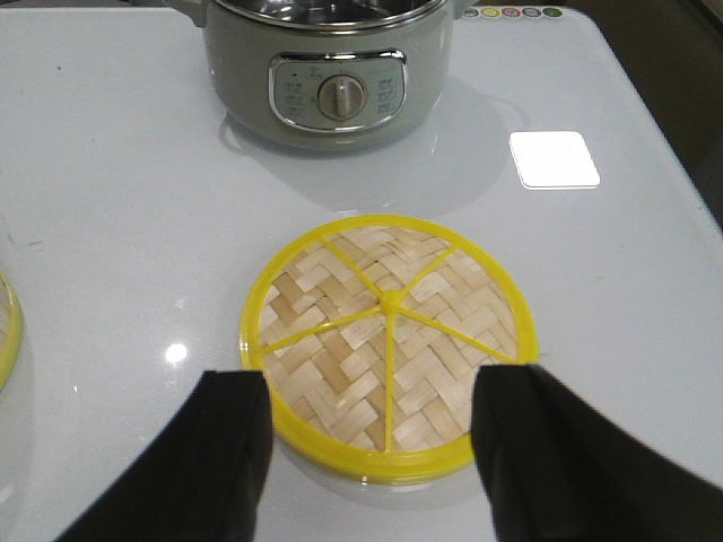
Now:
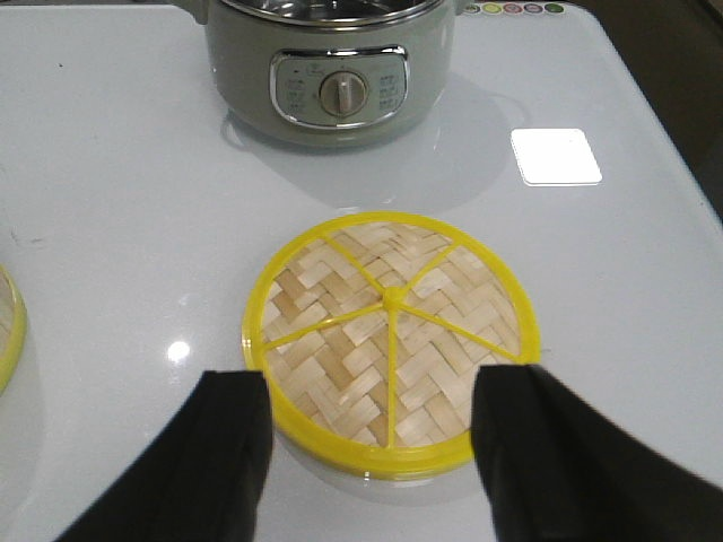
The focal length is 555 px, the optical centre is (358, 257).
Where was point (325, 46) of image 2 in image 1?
[324, 50]
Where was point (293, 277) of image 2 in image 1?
[290, 280]
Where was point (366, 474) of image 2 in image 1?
[364, 479]
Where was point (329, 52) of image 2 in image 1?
[327, 56]
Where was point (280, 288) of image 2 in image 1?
[278, 291]
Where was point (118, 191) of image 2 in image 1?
[115, 194]
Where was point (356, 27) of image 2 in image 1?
[354, 31]
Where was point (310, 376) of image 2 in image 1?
[307, 380]
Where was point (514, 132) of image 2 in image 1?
[513, 135]
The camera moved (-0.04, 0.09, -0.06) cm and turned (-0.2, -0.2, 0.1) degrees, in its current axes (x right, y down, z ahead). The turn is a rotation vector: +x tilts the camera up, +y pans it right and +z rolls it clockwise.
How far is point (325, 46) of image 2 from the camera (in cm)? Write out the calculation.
Same point in image 1: (324, 50)
Lens distortion: small
With the camera's turn undone = (324, 50) rotated by (0.2, 0.2, -0.1) degrees = (326, 48)
Disparity in y = 48 - 46 = 2 px, too small to triangulate
Depth ≈ 45.1 cm
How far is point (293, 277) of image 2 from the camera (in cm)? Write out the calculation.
Same point in image 1: (290, 280)
Lens distortion: small
With the camera's turn undone = (290, 280) rotated by (0.2, 0.2, -0.1) degrees = (292, 278)
Disparity in x = 292 - 293 = -1 px, too small to triangulate
Depth ≈ 43.2 cm
